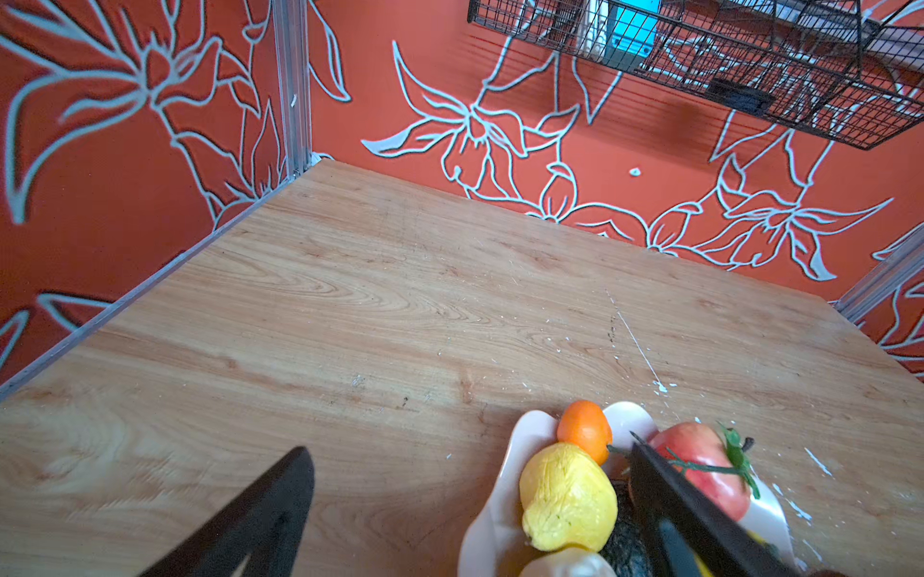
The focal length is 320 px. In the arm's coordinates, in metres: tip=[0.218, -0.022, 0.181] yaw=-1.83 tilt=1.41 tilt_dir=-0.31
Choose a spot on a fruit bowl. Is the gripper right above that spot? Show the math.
Fruit bowl: pixel (495, 551)
Going straight down, the gripper lands: below the image
Offset right in the image: about 0.048 m
Offset up in the image: about 0.017 m
Image right, in the arm's axes = (cos(yaw), sin(yaw)) = (cos(-1.83), sin(-1.83)) = (-0.256, -0.967)
Image up, in the arm's axes = (-sin(yaw), cos(yaw)) = (0.967, -0.256)
Move = offset right * image right + offset up * image up = 0.048 * (-0.256, -0.967) + 0.017 * (0.967, -0.256) = (0.004, -0.051) m
Goal = tip + move = (0.218, -0.022) + (0.004, -0.051) = (0.222, -0.073) m
Distance to move = sqrt(0.004^2 + (-0.051)^2) = 0.051 m
Lined up (within 0.02 m)? 0.051 >= 0.02, so no
